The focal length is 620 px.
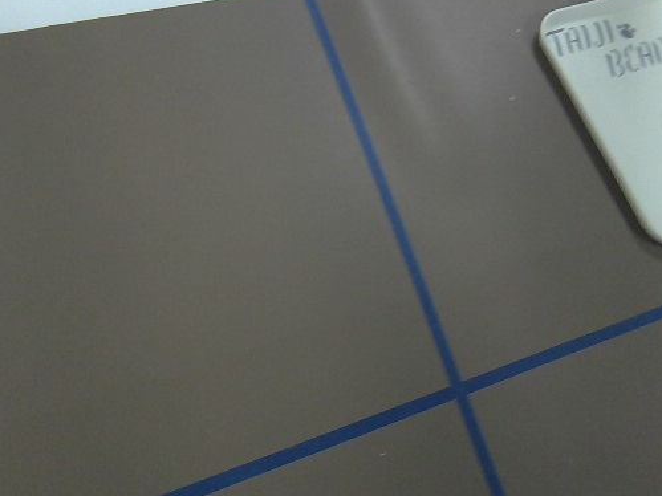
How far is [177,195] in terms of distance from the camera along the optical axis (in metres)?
0.482

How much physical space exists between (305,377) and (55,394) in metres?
0.168

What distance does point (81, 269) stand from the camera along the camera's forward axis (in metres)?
0.446

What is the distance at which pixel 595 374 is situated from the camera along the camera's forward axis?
0.514 metres

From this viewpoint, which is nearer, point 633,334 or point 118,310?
point 118,310

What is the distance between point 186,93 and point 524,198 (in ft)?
1.024

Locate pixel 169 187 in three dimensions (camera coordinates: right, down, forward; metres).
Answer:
(-0.126, -0.047, 0.482)

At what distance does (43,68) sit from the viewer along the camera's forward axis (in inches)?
19.37

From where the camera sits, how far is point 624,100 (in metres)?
0.632

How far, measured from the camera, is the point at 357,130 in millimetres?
542

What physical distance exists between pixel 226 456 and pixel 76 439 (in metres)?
0.097

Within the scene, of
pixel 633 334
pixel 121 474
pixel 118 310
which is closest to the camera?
pixel 121 474

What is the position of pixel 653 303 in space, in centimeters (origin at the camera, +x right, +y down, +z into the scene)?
(29.3, 5.0, 55.3)

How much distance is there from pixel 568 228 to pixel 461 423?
0.210 m

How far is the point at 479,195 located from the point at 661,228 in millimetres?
190

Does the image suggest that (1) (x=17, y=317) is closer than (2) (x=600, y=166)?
Yes

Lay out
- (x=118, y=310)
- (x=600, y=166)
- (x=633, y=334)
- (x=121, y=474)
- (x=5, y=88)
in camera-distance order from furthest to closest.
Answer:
(x=600, y=166), (x=633, y=334), (x=5, y=88), (x=118, y=310), (x=121, y=474)

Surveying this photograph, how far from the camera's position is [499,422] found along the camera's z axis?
48.0 centimetres

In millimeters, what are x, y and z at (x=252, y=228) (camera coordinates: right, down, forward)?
(-61, -15, 487)

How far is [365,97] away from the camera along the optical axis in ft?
1.827

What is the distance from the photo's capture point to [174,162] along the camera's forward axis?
0.491m

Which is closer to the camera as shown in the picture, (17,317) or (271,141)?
(17,317)

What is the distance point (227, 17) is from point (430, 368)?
35.2cm
